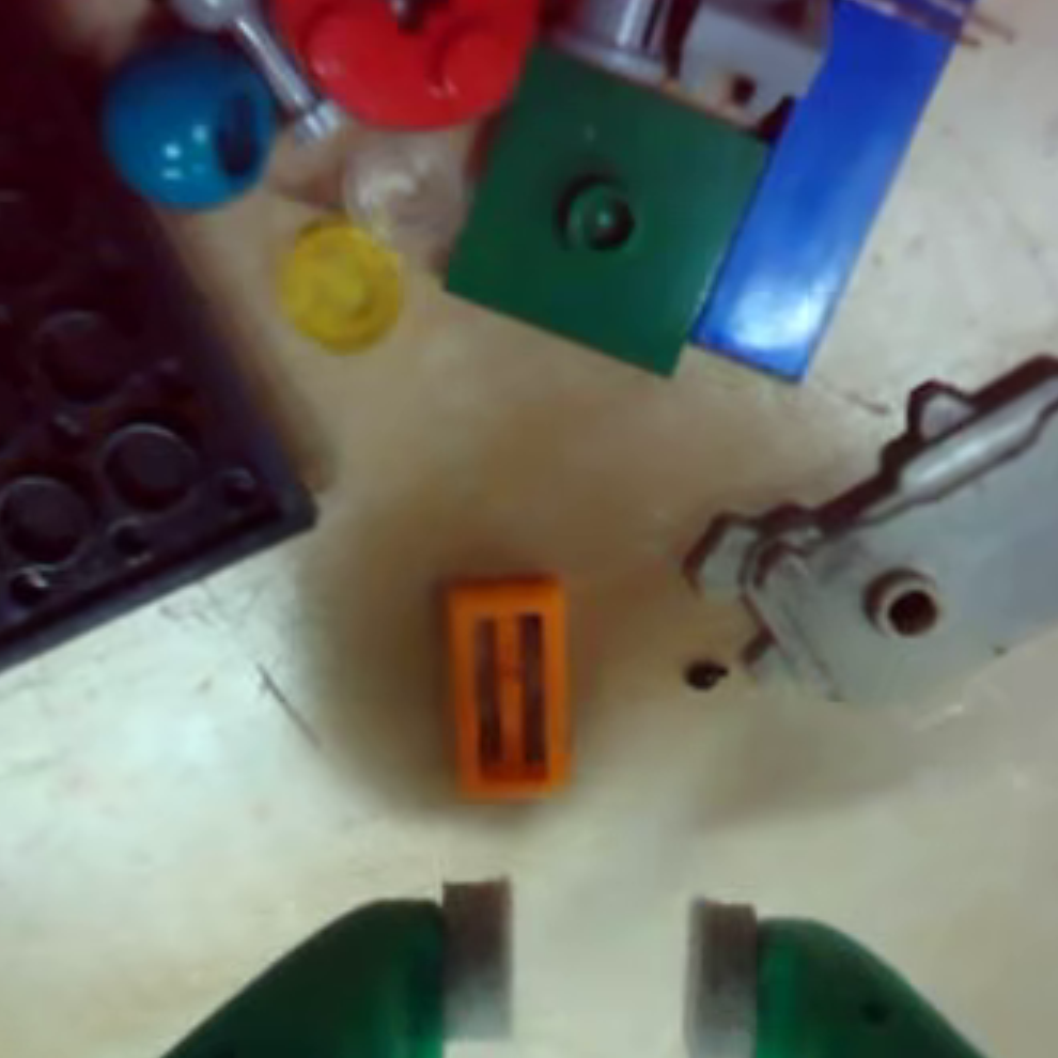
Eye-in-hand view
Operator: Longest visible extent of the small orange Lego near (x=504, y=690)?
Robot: 2.3 cm
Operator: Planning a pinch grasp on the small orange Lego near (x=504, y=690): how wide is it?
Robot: 1.2 cm
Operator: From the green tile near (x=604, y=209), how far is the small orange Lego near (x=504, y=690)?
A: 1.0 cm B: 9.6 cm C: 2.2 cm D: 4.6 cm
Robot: D
